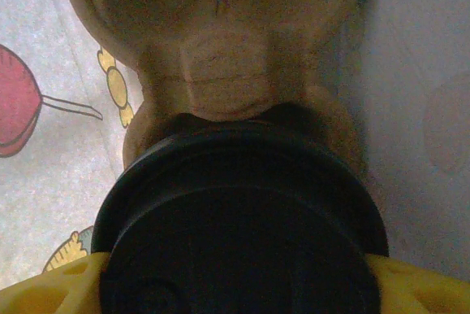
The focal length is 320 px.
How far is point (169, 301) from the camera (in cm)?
7.8
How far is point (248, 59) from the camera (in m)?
0.113
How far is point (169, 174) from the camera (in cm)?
7.9
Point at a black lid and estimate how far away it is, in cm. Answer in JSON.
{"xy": [239, 230], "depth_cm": 7.1}
